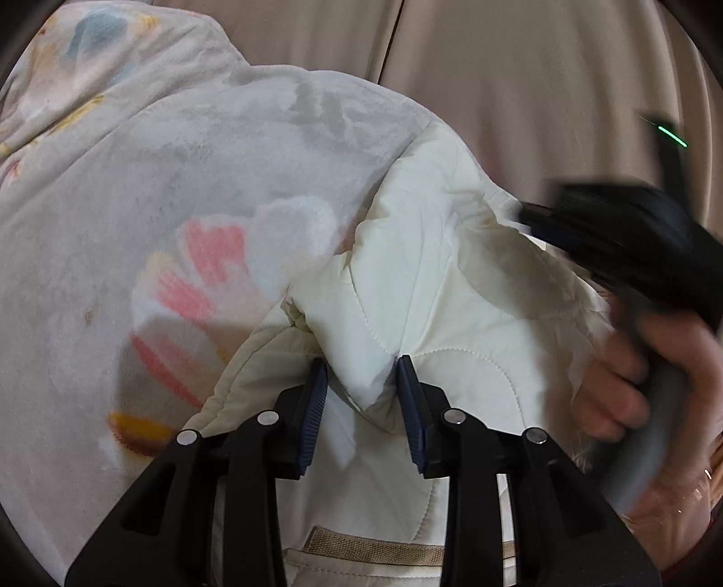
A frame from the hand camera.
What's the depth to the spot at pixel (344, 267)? 11.8cm
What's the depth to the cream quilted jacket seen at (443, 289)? 16.0cm
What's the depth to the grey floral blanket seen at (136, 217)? 12.1cm
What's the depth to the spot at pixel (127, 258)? 11.0cm
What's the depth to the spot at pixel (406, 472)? 10.2cm
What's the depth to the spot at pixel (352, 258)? 11.9cm
